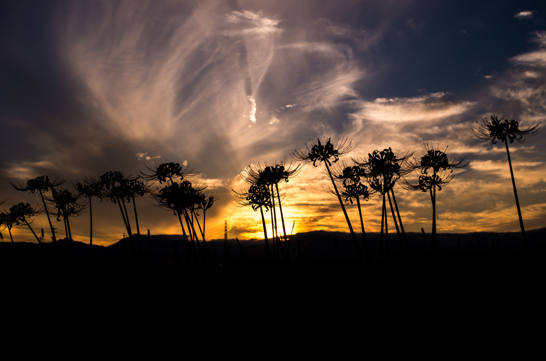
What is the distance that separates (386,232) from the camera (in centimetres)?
2416

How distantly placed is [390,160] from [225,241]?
23.2 m

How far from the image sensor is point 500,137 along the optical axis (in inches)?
790

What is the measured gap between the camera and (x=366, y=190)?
23609 millimetres

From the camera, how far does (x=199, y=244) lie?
19828 millimetres

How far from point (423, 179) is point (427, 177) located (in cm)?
33

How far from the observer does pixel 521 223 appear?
20578mm

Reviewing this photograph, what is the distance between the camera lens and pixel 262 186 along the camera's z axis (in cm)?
2272

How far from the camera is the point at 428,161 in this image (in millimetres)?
20422

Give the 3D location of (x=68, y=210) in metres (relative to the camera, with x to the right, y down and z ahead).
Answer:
(-22.40, 3.30, 29.64)

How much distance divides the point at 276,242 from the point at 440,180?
13463 millimetres

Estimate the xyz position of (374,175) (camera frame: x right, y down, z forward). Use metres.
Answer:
(8.38, -0.42, 22.31)

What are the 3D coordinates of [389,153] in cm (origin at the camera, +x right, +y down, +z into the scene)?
(927, -214, 2152)

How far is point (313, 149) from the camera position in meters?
19.8

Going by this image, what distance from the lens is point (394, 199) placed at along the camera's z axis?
24.0m
